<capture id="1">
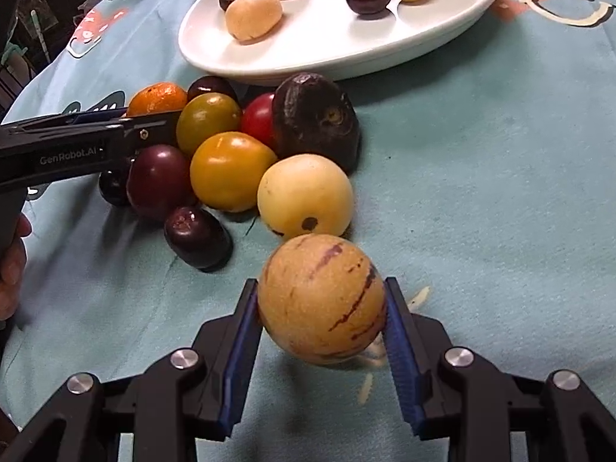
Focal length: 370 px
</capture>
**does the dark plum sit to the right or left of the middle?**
left

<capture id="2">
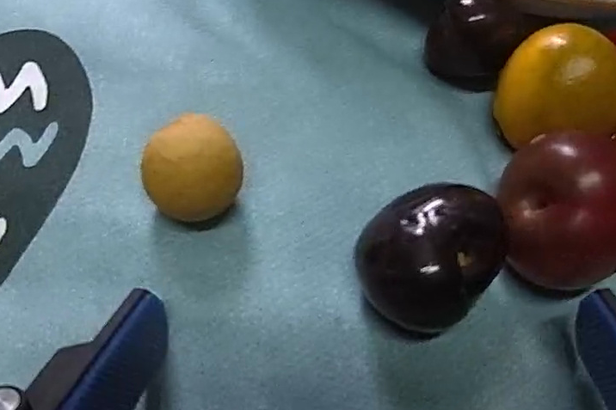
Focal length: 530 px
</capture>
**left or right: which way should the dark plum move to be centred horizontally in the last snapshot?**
left

